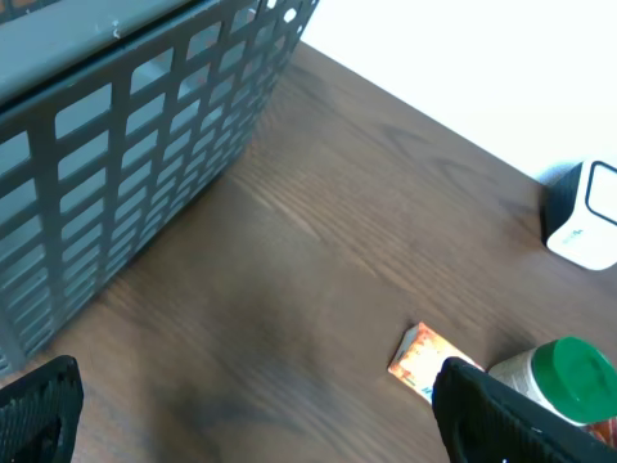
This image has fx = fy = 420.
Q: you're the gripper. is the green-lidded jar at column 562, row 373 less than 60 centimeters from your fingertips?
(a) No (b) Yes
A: (b) Yes
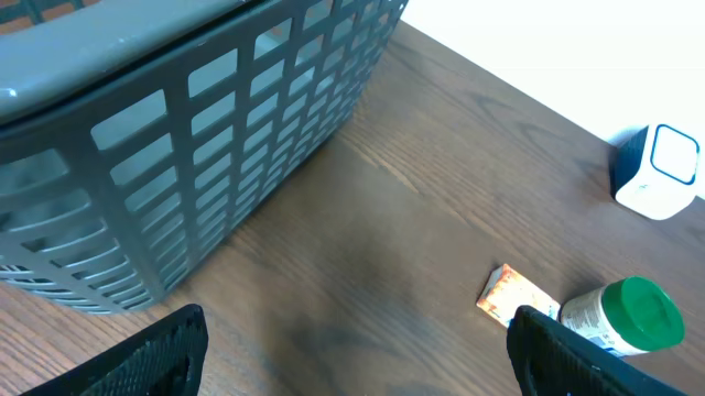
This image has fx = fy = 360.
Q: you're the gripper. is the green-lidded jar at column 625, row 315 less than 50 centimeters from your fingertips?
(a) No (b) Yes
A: (b) Yes
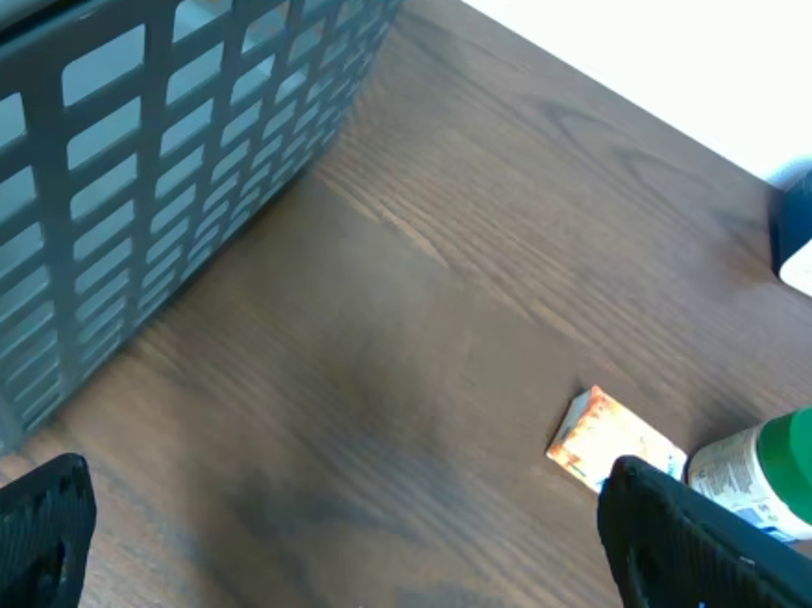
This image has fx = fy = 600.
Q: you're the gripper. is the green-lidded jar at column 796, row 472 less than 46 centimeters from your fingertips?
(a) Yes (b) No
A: (a) Yes
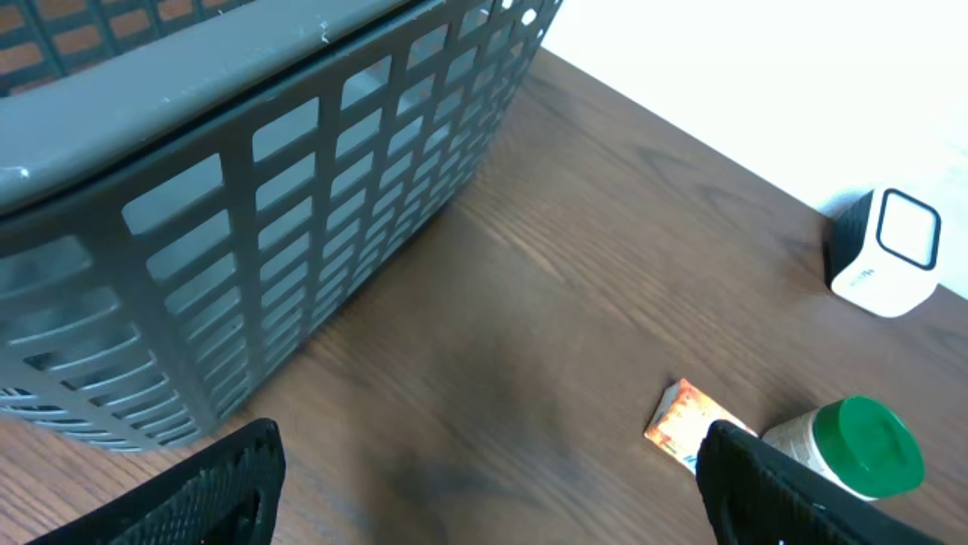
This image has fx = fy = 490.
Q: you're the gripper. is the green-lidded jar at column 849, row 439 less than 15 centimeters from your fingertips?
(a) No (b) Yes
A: (a) No
